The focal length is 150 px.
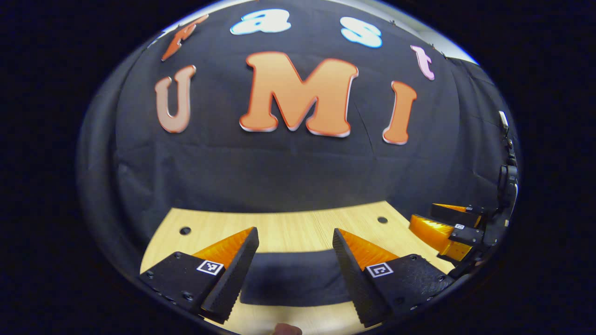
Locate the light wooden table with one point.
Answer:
(288, 230)

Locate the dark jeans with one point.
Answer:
(293, 278)

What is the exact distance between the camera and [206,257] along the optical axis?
0.260 feet

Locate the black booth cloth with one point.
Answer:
(288, 172)
